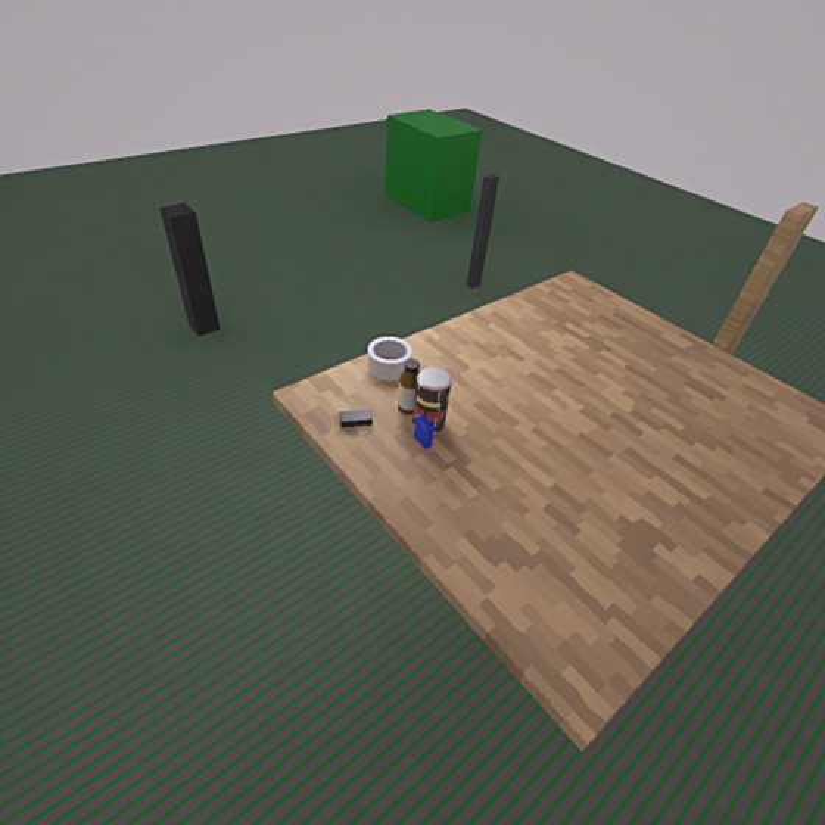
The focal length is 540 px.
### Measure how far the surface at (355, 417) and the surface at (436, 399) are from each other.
6.8 in

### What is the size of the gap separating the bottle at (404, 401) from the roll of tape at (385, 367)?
2.8 in

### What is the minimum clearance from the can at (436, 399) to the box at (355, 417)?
3.2 in

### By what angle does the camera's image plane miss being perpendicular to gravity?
47°

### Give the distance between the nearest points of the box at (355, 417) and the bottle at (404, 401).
2.3 in

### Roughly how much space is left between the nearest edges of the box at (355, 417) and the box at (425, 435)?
3.4 in

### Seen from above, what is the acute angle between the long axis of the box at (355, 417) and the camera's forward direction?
75°

